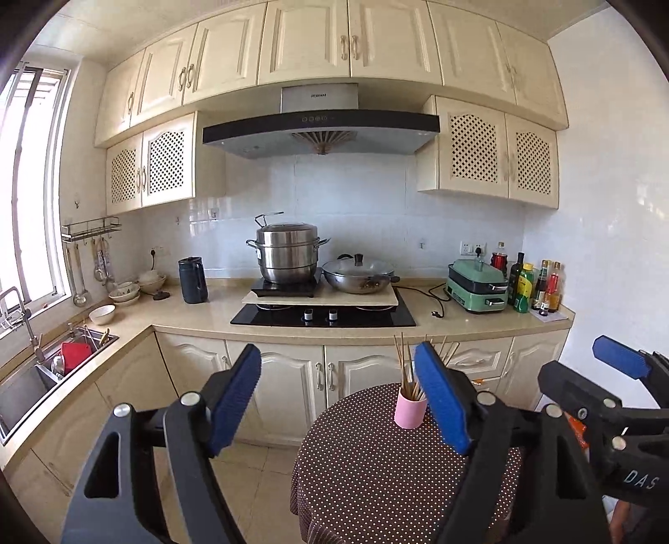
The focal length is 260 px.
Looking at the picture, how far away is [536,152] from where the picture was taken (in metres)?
0.877

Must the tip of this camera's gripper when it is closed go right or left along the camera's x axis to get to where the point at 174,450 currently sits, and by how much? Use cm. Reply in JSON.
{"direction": "left", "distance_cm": 4.8}

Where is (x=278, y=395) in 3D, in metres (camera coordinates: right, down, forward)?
(-0.252, 0.498, 1.020)

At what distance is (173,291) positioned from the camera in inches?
53.07

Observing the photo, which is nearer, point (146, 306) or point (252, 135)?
point (252, 135)

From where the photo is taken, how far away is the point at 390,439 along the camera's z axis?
0.554 meters

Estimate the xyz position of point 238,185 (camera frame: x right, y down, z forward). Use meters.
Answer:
(-0.555, -0.534, 1.311)

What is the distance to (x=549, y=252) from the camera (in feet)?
3.480

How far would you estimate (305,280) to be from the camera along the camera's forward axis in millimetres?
1119

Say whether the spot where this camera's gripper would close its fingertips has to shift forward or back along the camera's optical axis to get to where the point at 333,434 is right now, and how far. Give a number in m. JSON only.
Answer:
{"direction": "forward", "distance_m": 0.450}

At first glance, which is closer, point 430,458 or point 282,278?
point 430,458

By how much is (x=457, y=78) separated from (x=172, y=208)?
1.700 m

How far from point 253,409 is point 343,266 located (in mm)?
792

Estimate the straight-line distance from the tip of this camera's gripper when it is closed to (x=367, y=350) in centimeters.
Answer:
83.3

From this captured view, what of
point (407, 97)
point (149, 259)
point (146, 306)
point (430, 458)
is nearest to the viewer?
point (430, 458)

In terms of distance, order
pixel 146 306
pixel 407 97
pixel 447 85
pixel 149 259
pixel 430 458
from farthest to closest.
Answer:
pixel 149 259 → pixel 146 306 → pixel 407 97 → pixel 447 85 → pixel 430 458

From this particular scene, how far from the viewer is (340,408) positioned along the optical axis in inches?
26.65

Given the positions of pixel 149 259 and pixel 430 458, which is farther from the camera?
pixel 149 259

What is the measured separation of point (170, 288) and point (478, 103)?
1.990m

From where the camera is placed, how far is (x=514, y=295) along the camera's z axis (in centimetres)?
106.5

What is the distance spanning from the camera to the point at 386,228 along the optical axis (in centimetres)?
134.8

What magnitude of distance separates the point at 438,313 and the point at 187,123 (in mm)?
1478

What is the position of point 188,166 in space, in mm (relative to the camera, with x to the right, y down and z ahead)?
(-698, -536, 984)

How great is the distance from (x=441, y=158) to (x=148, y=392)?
1659mm

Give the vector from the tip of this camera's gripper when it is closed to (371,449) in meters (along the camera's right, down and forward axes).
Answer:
(0.087, 0.380, 0.399)

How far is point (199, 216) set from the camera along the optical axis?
1373 millimetres

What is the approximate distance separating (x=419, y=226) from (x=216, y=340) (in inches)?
45.22
